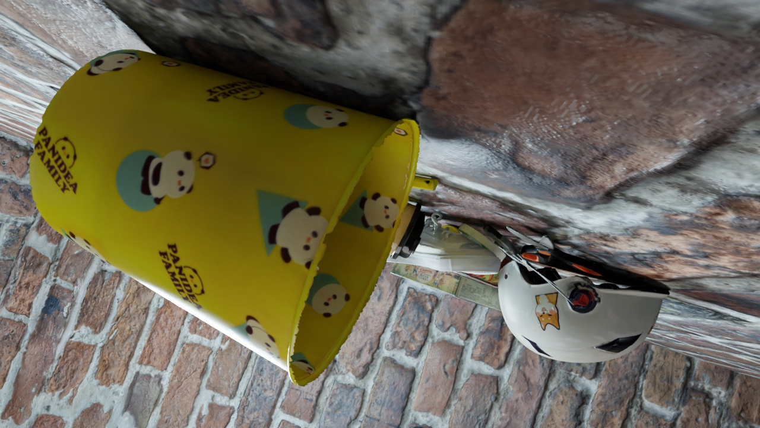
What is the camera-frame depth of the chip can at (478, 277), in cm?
101.1
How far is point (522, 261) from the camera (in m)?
0.812
